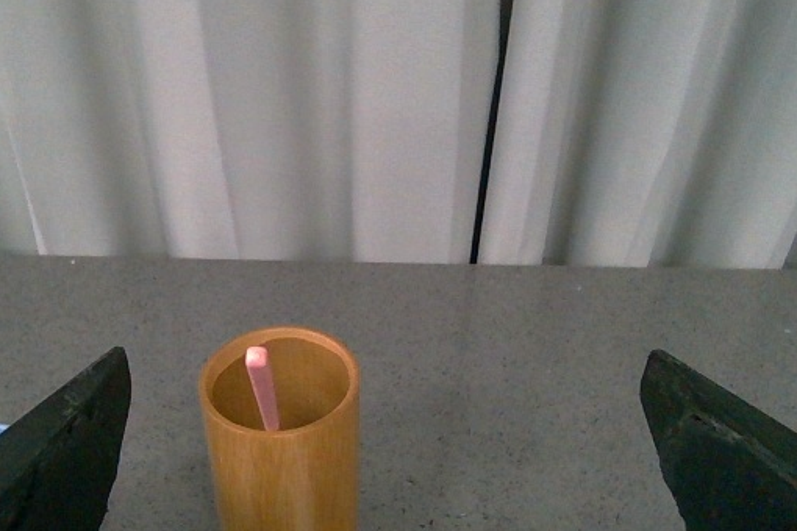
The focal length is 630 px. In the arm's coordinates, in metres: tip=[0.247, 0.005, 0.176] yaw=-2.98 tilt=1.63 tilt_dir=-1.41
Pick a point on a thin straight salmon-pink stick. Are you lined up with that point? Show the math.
Thin straight salmon-pink stick: at (257, 359)
Where the gripper would land, going straight down: below the image
Gap right in the image ≈ -0.033 m
Gap up in the image ≈ 0.091 m
Image right, in the arm's axes = (cos(yaw), sin(yaw)) = (cos(-2.98), sin(-2.98)) = (-0.987, -0.161)
Image up, in the arm's axes = (-sin(yaw), cos(yaw)) = (0.161, -0.987)
Move = gap right × image right + gap up × image up = -0.033 × (-0.987, -0.161) + 0.091 × (0.161, -0.987) = (0.047, -0.085) m
Goal = tip + move = (0.247, 0.005) + (0.047, -0.085) = (0.294, -0.080) m
Length of the move = √(0.047² + (-0.085)²) = 0.097 m
Lined up (within 0.02 m)? 0.097 ≥ 0.02, so no
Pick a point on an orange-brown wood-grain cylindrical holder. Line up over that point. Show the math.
Orange-brown wood-grain cylindrical holder: at (285, 483)
Where the gripper would land, going straight down: below the image
Gap right in the image ≈ -0.032 m
Gap up in the image ≈ 0.130 m
Image right, in the arm's axes = (cos(yaw), sin(yaw)) = (cos(-2.98), sin(-2.98)) = (-0.987, -0.161)
Image up, in the arm's axes = (-sin(yaw), cos(yaw)) = (0.161, -0.987)
Move = gap right × image right + gap up × image up = -0.032 × (-0.987, -0.161) + 0.130 × (0.161, -0.987) = (0.053, -0.123) m
Goal = tip + move = (0.247, 0.005) + (0.053, -0.123) = (0.300, -0.118) m
Length of the move = √(0.053² + (-0.123)²) = 0.134 m
Lined up before the move (within 0.02 m)? 0.134 ≥ 0.02, so no
